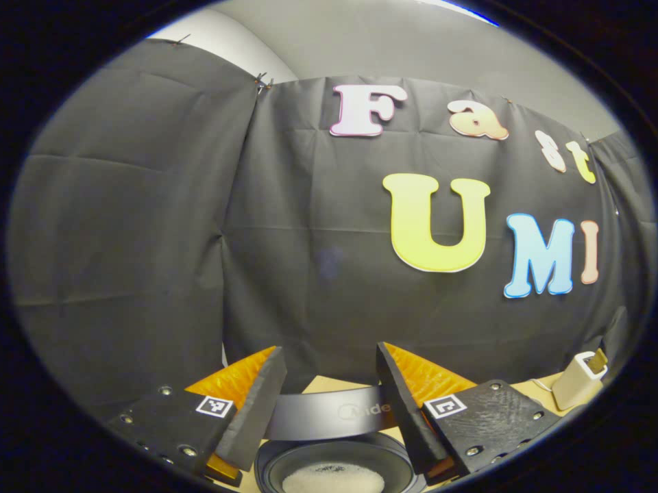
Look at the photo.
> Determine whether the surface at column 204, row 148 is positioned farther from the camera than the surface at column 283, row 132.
No
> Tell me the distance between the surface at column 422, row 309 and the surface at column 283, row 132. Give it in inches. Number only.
34.2
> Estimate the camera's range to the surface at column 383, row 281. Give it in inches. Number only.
23.8
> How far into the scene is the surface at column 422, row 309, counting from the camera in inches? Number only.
23.0
